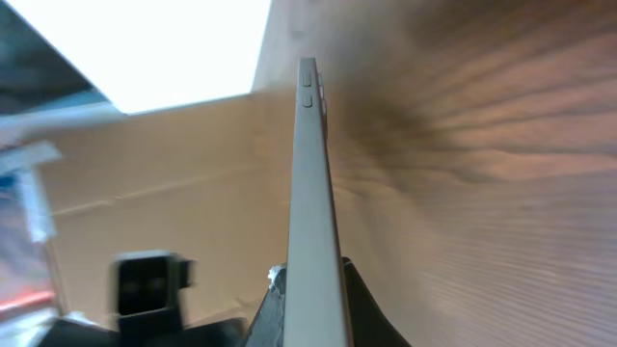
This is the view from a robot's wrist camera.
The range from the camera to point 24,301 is seventy-five centimetres.
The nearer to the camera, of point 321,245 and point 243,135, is point 321,245.
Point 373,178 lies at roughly thirty-three centimetres from the camera.
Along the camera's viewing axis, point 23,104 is seventy-nine centimetres out.
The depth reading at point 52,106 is eighty-one centimetres.
